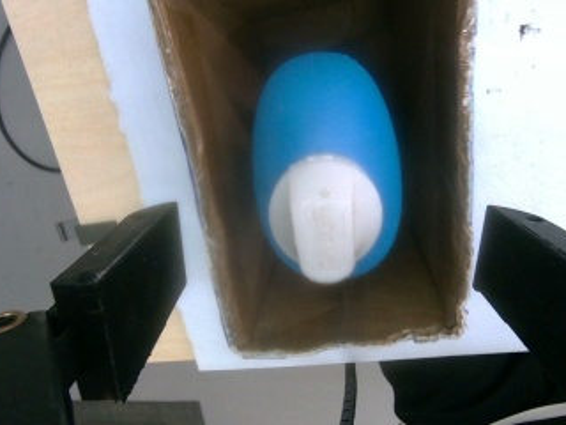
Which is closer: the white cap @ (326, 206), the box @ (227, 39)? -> the white cap
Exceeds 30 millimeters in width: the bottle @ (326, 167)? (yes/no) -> yes
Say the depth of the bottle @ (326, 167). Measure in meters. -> 0.106 meters
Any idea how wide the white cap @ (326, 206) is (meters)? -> 0.031 meters
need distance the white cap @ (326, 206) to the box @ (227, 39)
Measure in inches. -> 5.3 inches
